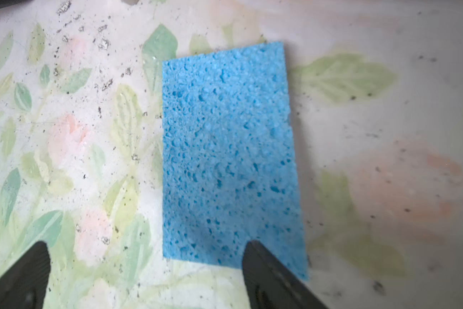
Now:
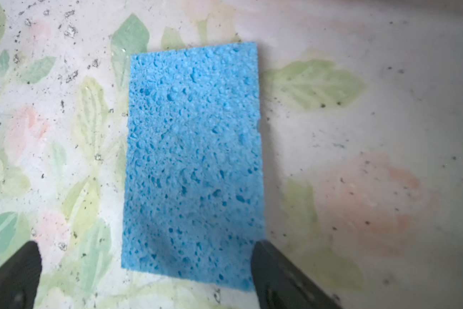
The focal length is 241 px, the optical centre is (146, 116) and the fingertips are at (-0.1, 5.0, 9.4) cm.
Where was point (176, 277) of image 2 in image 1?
[216, 265]
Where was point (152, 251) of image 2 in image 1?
[191, 241]
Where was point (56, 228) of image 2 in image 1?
[99, 224]
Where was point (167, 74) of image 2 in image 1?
[198, 76]
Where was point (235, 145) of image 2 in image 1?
[267, 138]
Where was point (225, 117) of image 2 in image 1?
[256, 113]
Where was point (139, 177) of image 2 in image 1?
[176, 173]
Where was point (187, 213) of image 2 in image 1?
[223, 204]
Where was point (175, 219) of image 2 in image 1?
[212, 211]
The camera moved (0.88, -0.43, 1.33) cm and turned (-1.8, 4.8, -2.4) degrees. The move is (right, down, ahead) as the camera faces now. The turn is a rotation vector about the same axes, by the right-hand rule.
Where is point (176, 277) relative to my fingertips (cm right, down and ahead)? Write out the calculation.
Same point in image 1: (216, 265)
Lens distortion: small
Corrected for the turn = (216, 265) rotated by (1.8, -4.8, 2.4) degrees = (188, 254)
Shift in y = 254 - 277 = -23 px
Pixels from centre = 254 - 116 = 138 px
Depth = (focal length * move down - pixels from centre * move ahead) / shift = (241 * (-0.43) - 138 * 1.33) / (-23) = (-103.63 - 183.54) / (-23) = -287.17 / (-23) = 12.5 cm
Right of the camera ≈ 1.6 cm
Down from the camera ≈ 7.8 cm
From the fingertips = (right, down, depth) - fingertips = (1.6, 7.8, 12.5) - (-0.1, 5.0, 9.4) = (1.7, 2.8, 3.1) cm
Between the fingers? no
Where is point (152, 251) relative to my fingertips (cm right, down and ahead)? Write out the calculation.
Same point in image 1: (191, 241)
Lens distortion: small
Corrected for the turn = (191, 241) rotated by (1.8, -4.8, 2.4) degrees = (165, 232)
Shift in y = 232 - 251 = -19 px
Pixels from centre = 232 - 116 = 116 px
Depth = (focal length * move down - pixels from centre * move ahead) / shift = (241 * (-0.43) - 116 * 1.33) / (-19) = (-103.63 - 154.28) / (-19) = -257.91 / (-19) = 13.6 cm
Right of the camera ≈ 0.3 cm
Down from the camera ≈ 7.1 cm
From the fingertips = (right, down, depth) - fingertips = (0.3, 7.1, 13.6) - (-0.1, 5.0, 9.4) = (0.4, 2.1, 4.2) cm
Between the fingers? no
